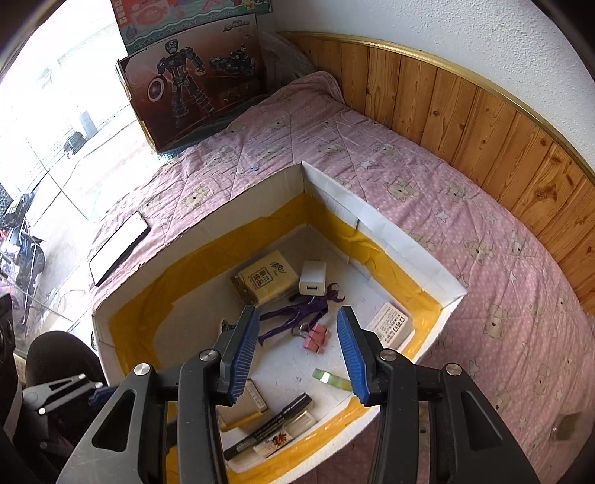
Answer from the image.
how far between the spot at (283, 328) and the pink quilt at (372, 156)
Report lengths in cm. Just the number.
37.8
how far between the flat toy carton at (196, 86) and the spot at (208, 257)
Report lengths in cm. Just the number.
58.6
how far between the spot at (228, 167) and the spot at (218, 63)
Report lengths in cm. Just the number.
40.1
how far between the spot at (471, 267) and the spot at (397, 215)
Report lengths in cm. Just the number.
15.4
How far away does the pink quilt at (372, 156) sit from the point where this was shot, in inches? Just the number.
17.0
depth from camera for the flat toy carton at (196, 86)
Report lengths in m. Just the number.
0.495
